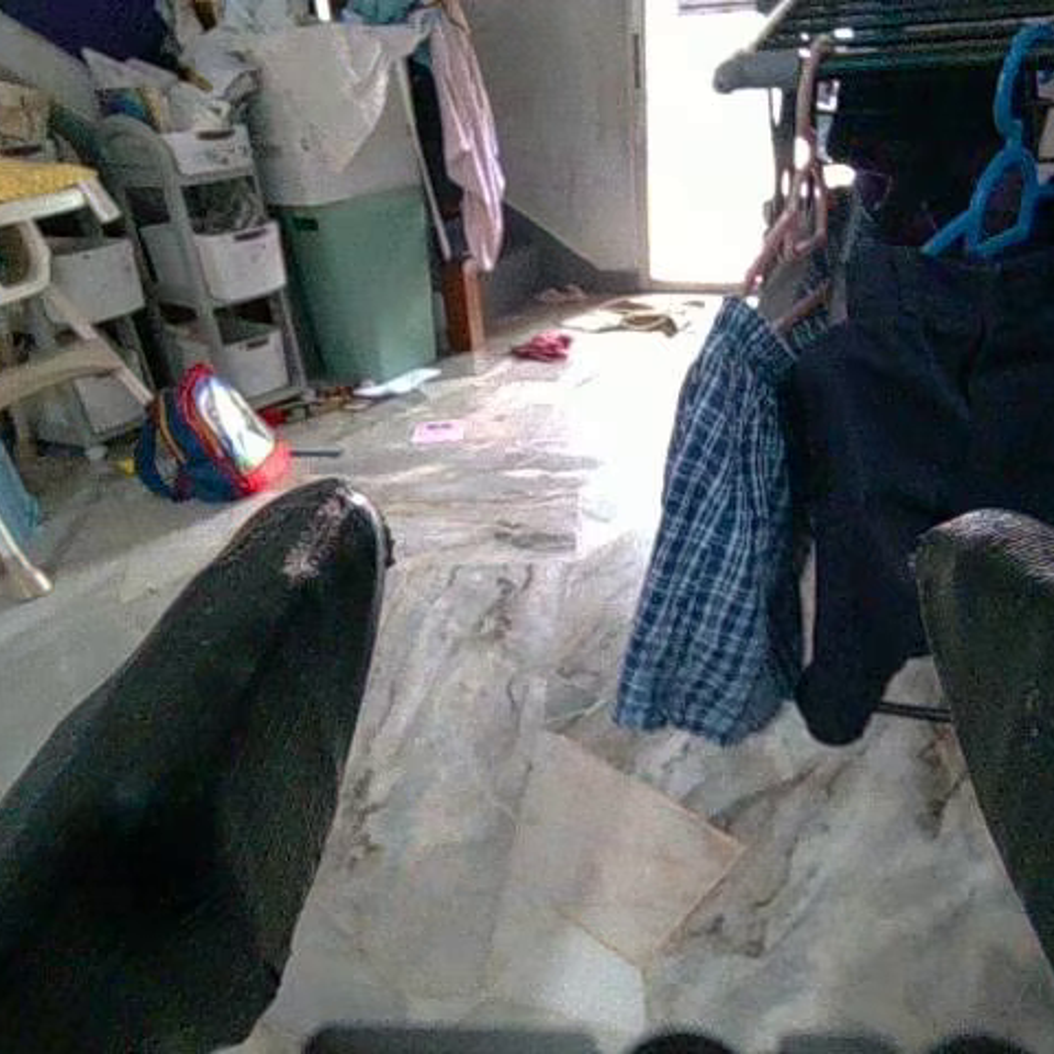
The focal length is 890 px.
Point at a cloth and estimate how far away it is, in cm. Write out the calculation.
Location: (710, 668)
Opposite edges: (697, 732), (779, 341)
Span in pixels = sqrt((779 - 697)^2 + (732 - 341)^2) = 400 px
Real span ≈ 28.1 cm
Distance from the camera = focal length * real span / span in pixels = 890 * 28.1 / 400 = 62.5 cm
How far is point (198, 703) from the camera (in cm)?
6.1
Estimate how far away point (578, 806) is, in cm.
111.6
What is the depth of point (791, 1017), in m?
0.868
